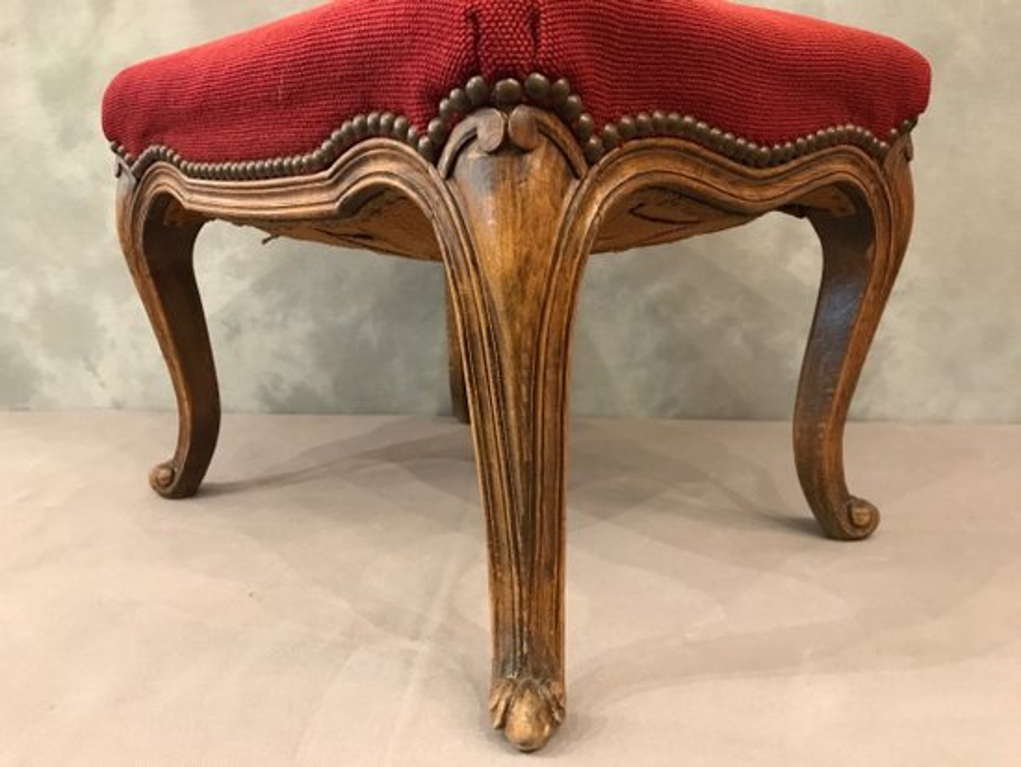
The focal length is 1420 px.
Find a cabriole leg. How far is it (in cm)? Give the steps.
Position in the image: (173, 325)
Edge pixels: (125, 173), (195, 489)
Apparent size = sqrt((195 - 125)^2 + (489 - 173)^2) = 324 px
Real size: about 27.0 cm
Distance = focal length * real size / apparent size = 1420 * 27.0 / 324 = 118.3 cm
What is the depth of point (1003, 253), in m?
1.563
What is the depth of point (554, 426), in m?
0.777
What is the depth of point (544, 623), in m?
0.790
